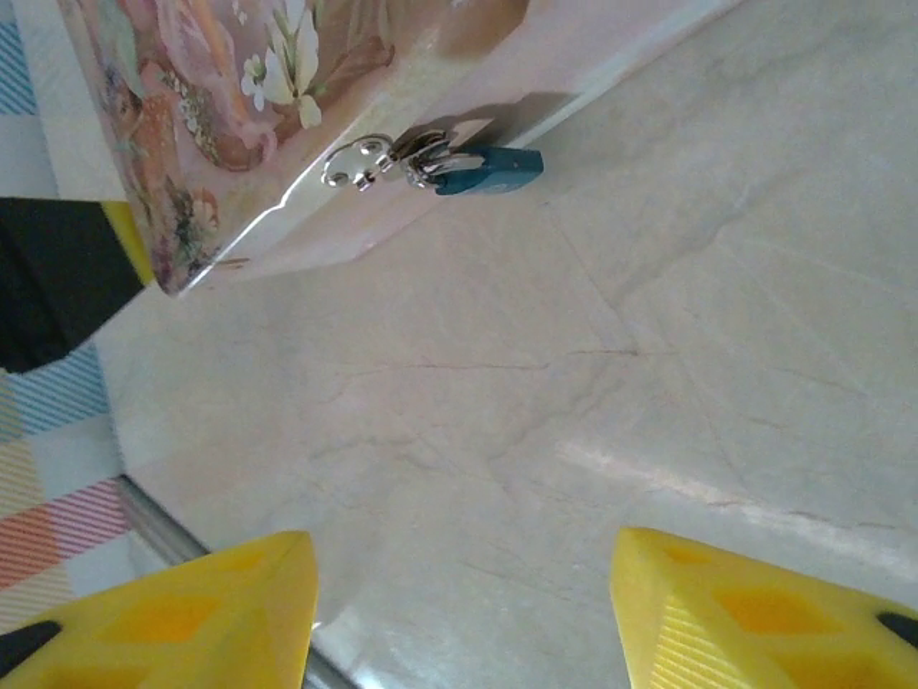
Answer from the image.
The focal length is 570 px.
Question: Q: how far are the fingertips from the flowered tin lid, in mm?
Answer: 134 millimetres

